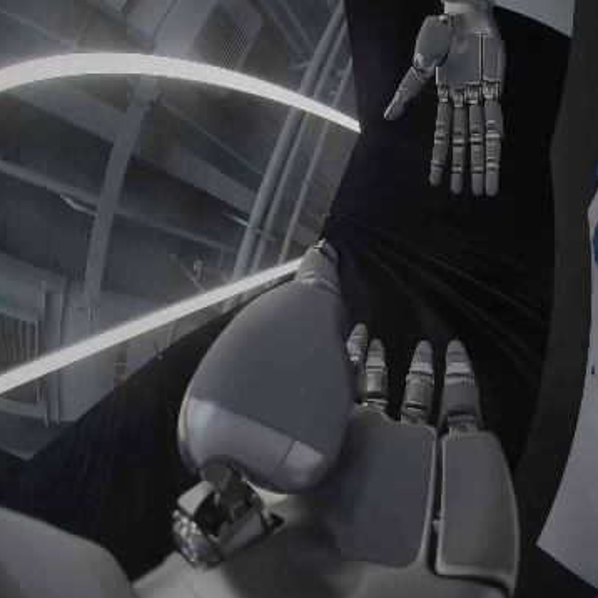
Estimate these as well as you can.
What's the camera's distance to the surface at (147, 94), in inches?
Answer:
That's 48.8 inches.
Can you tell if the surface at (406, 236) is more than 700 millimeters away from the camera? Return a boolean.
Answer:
True
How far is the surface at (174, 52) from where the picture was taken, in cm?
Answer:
That's 130.9 centimeters.
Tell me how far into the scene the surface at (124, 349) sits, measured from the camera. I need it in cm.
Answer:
Depth: 185.4 centimeters.
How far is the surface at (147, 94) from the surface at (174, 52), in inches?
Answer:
16.9 inches
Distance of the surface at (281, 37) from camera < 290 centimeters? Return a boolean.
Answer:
True
